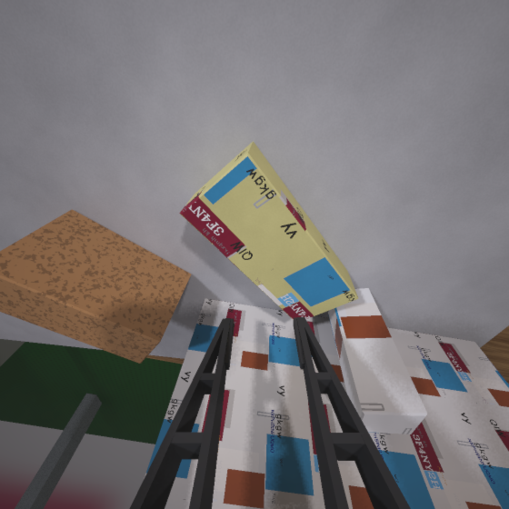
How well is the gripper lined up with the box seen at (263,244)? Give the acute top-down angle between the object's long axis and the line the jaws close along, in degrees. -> approximately 53 degrees
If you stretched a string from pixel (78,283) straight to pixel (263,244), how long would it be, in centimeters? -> approximately 9.8 cm
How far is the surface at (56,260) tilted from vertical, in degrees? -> approximately 0 degrees
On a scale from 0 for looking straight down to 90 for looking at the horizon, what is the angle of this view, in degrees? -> approximately 37 degrees
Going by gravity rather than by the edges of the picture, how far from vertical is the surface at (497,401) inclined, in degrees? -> approximately 0 degrees
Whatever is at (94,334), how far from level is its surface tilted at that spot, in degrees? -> approximately 0 degrees
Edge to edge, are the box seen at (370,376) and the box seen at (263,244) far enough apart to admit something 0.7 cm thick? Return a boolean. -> true
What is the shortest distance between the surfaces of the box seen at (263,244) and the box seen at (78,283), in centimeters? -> approximately 5.0 cm
